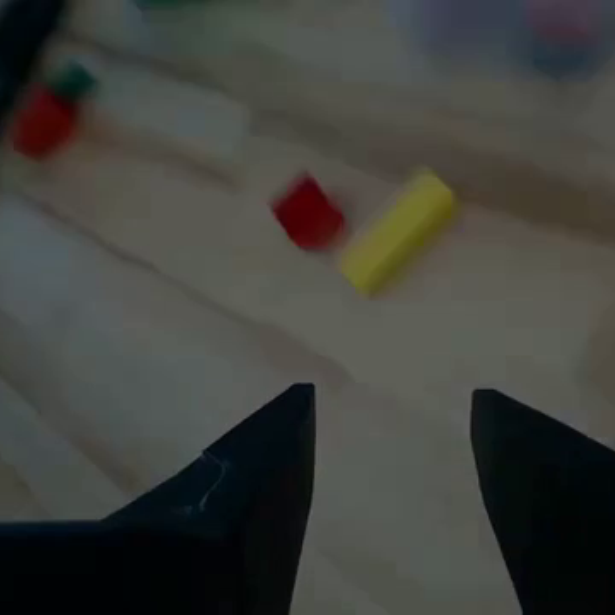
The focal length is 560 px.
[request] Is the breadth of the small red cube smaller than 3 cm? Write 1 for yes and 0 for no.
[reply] 0
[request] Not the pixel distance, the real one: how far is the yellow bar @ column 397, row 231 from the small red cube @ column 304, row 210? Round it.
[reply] 6 cm.
